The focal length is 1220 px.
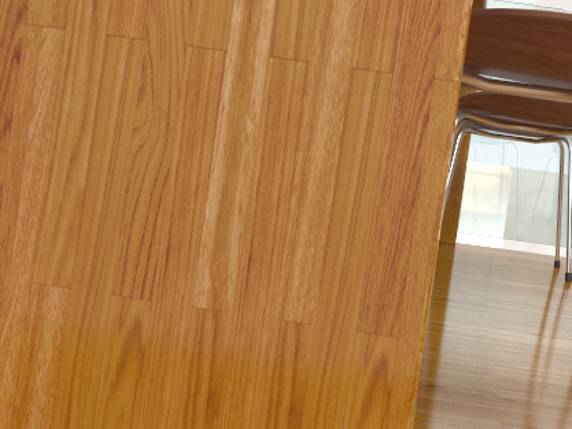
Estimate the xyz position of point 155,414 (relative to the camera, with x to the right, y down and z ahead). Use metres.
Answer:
(-0.08, 0.12, 0.72)

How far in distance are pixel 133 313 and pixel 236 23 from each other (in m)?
0.18

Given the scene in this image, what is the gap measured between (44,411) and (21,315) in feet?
0.19

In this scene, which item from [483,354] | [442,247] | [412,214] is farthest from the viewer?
[442,247]

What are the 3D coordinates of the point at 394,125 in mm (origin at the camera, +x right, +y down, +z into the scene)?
(62, -51, 694)

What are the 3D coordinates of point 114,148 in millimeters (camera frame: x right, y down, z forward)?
(-100, -39, 720)

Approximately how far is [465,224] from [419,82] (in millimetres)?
3279

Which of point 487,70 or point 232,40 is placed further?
point 487,70

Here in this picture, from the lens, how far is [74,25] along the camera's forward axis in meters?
0.72

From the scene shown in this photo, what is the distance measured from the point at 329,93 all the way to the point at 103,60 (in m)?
0.13

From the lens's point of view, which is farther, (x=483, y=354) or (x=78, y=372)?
(x=483, y=354)

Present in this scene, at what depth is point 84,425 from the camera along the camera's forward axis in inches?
28.8

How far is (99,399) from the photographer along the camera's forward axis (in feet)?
2.39

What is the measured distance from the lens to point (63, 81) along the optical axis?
723 millimetres

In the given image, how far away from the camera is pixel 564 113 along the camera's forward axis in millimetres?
2124

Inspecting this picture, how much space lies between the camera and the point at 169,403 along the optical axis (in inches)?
28.4

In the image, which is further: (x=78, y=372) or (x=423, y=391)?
(x=423, y=391)

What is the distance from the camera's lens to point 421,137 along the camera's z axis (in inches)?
27.3

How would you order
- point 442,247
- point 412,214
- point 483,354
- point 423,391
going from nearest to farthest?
point 412,214
point 423,391
point 483,354
point 442,247

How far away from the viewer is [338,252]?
0.70 metres

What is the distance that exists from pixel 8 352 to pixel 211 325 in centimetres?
12

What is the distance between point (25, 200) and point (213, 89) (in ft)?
0.42

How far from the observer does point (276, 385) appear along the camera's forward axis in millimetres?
712
